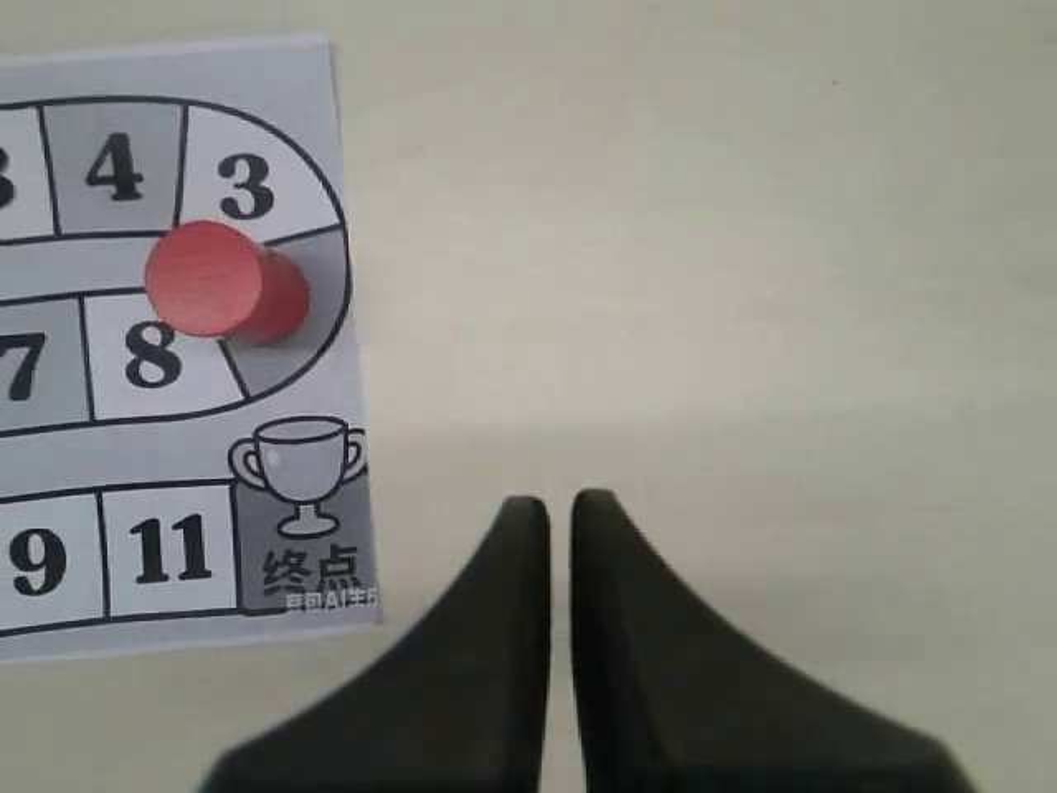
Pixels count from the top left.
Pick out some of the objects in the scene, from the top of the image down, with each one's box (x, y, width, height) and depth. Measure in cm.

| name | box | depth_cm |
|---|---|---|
| paper board game sheet | [0, 40, 380, 622] | 29.2 |
| red cylinder | [145, 221, 165, 123] | 23.5 |

